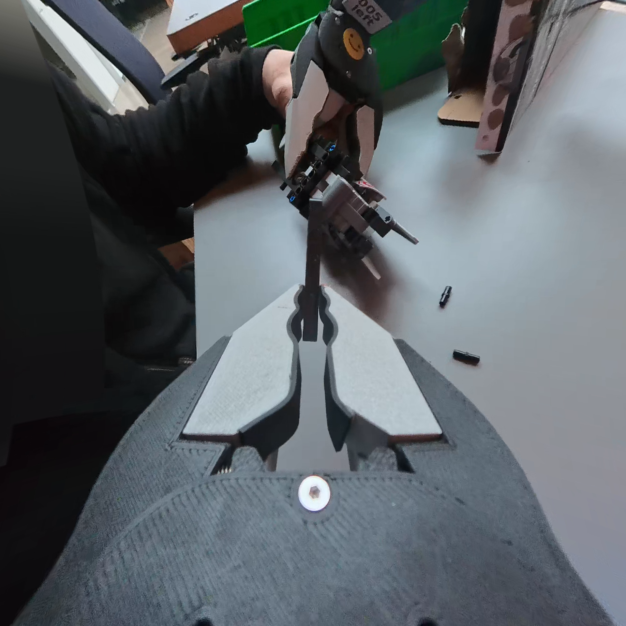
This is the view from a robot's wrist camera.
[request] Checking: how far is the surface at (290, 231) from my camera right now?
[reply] 29.5 cm
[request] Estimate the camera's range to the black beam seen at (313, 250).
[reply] 13.9 cm
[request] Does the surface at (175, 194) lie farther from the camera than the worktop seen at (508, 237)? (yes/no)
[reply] Yes
